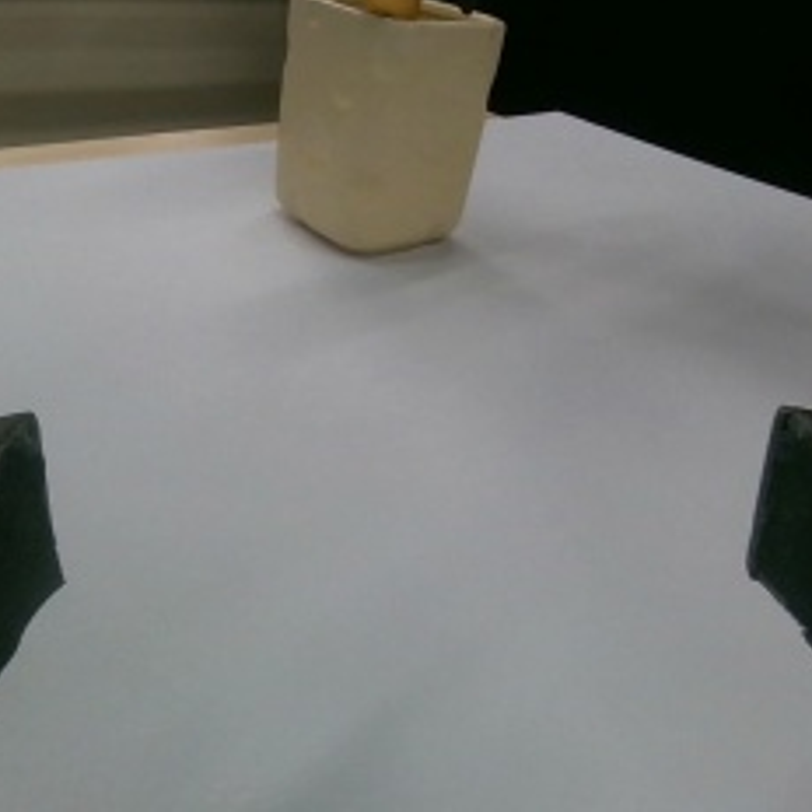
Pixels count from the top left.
The real width of the cream square cup at <383, 92> is roughly 9.5 centimetres.
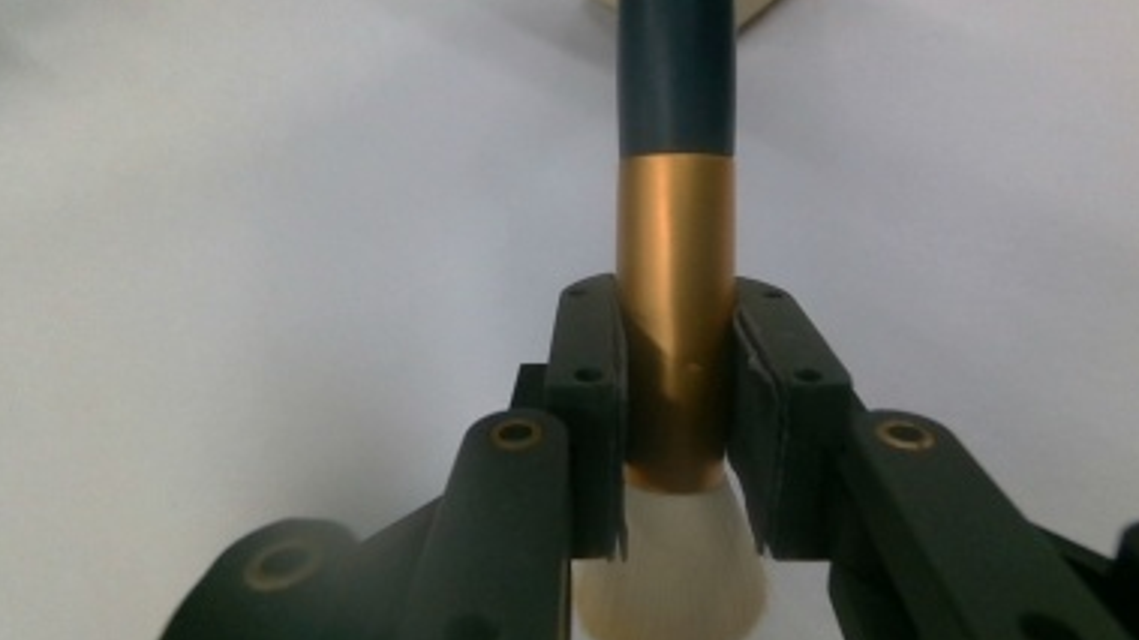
The real width of the gold ferrule at <677, 286> is roughly 1.2 centimetres.
